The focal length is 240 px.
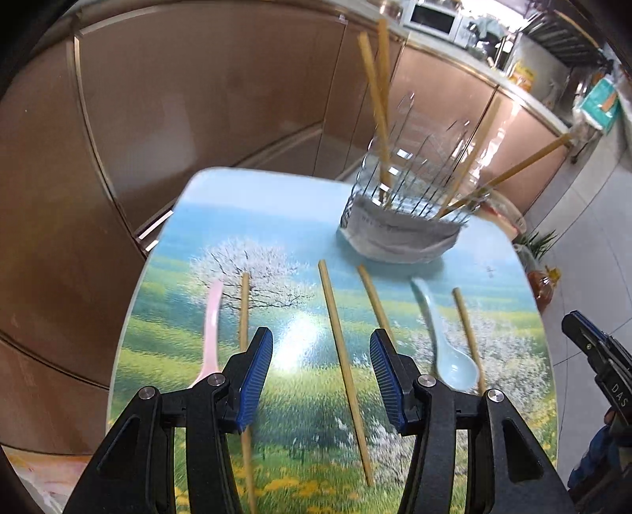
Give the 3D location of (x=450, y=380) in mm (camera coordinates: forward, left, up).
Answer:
(192, -124, -107)

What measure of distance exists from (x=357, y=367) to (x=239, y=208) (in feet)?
0.76

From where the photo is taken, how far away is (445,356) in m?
0.22

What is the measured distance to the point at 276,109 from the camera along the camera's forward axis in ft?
1.30

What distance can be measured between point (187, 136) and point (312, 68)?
1.057 feet

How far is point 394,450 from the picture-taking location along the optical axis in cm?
16.8

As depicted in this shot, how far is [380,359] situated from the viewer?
0.10 meters

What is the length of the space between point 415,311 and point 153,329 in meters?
0.28

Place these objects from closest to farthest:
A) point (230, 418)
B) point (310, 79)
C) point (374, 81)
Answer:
point (230, 418) → point (374, 81) → point (310, 79)

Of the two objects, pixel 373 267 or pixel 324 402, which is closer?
pixel 324 402

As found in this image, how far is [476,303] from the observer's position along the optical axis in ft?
0.92

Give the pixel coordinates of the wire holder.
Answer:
(399, 222)

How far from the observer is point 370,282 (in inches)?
10.38

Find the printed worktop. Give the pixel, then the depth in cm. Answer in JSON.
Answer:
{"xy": [300, 222], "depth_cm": 29.7}

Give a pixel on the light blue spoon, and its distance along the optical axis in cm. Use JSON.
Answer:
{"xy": [457, 370], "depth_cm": 20.2}

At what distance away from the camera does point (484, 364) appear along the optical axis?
23.0cm

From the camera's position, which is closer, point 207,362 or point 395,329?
point 207,362

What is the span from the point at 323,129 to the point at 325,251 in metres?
0.51

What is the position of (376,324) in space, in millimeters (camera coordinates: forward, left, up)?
(239, -56, -56)

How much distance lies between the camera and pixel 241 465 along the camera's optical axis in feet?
0.46

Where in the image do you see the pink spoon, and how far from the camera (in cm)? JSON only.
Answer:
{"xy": [211, 328], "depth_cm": 19.3}
